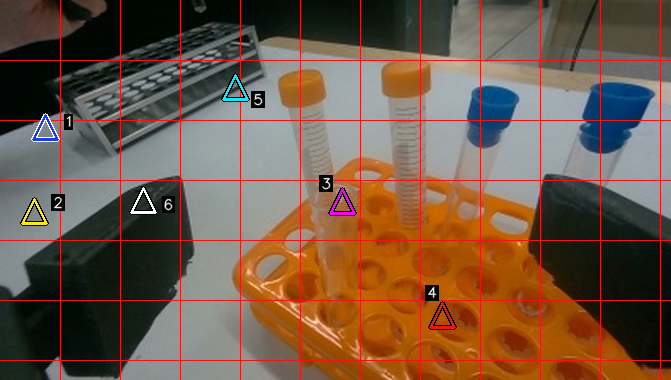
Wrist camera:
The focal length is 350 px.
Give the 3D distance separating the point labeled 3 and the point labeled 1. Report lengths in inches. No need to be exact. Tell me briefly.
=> Roughly 22 in in a straight line.
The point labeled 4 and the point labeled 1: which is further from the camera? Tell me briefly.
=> Farther: the point labeled 1
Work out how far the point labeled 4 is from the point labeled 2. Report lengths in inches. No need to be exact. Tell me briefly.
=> Estimated: 15 in.
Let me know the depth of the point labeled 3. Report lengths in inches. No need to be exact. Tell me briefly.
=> Maybe 4 in.
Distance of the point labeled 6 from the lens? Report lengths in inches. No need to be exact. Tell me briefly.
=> 3 in or so.
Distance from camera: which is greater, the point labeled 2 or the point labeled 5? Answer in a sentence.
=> The point labeled 5 is the farther one.
